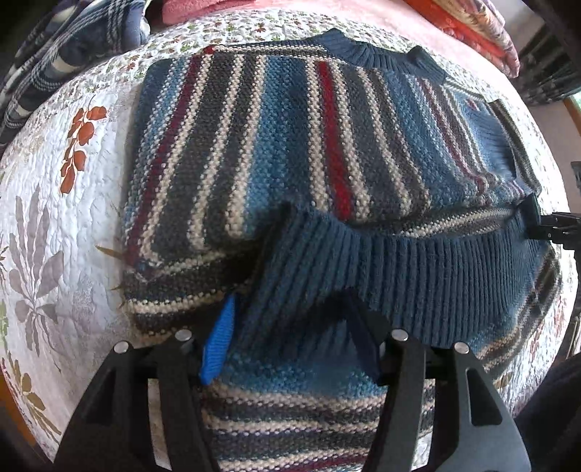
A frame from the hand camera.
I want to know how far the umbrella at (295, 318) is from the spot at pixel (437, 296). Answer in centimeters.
no umbrella in this image
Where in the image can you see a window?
window not visible
